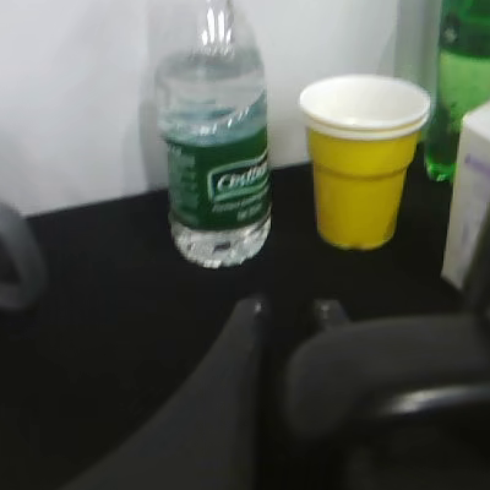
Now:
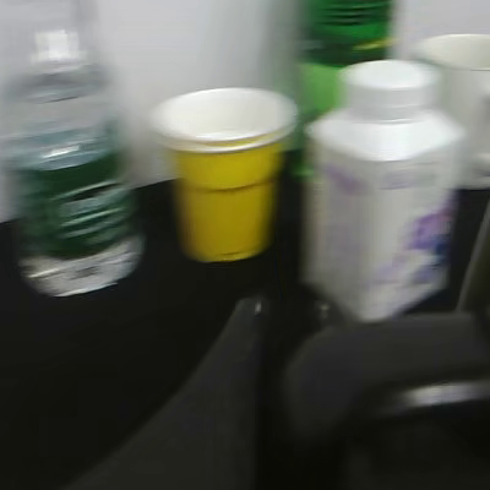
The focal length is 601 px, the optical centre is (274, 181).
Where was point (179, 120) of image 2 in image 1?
[319, 104]
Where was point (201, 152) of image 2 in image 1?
[340, 138]
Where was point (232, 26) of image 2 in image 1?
[367, 15]
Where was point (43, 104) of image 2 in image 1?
[198, 83]
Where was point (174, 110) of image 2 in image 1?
[314, 95]
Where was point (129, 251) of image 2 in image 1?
[259, 230]
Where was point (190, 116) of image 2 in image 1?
[325, 103]
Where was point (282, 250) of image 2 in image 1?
[408, 242]
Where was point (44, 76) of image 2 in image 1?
[201, 56]
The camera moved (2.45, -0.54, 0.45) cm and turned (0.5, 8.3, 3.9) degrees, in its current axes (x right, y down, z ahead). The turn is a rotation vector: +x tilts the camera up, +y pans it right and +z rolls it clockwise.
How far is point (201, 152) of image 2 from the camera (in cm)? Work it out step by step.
Same point in image 1: (340, 138)
Lens distortion: small
Without the rotation = (340, 138) rotated by (-0.5, -8.3, -3.9) degrees = (250, 142)
Disparity in x = 250 - 201 = 49 px
Pixels from centre = 250 - 274 = -24 px
Depth = (focal length × move right - pixels from centre × move ahead) / disparity = (601 × 2.45 - (-24) × 0.45) / 49 = (1472.45 - (-10.8)) / 49 = 1483.25 / 49 = 30.3 cm
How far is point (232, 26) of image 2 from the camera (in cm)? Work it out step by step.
Same point in image 1: (367, 15)
Lens distortion: small
Without the rotation = (367, 15) rotated by (-0.5, -8.3, -3.9) degrees = (268, 19)
Disparity in x = 268 - 232 = 36 px
Pixels from centre = 268 - 274 = -6 px
Depth = (focal length × move right - pixels from centre × move ahead) / disparity = (601 × 2.45 - (-6) × 0.45) / 36 = (1472.45 - (-2.7)) / 36 = 1475.15 / 36 = 41.0 cm
